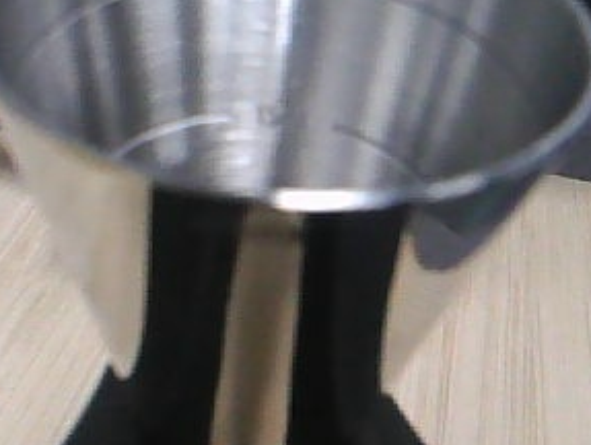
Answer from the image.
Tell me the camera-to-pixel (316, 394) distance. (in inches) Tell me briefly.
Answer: It's about 3.3 inches away.
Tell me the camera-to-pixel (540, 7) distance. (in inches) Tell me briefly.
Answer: It's about 3.9 inches away.
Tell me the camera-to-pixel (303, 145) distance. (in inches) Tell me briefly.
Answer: It's about 4.8 inches away.
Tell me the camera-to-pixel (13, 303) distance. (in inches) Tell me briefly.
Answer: It's about 10.3 inches away.
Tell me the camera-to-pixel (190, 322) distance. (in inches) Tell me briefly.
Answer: It's about 3.1 inches away.
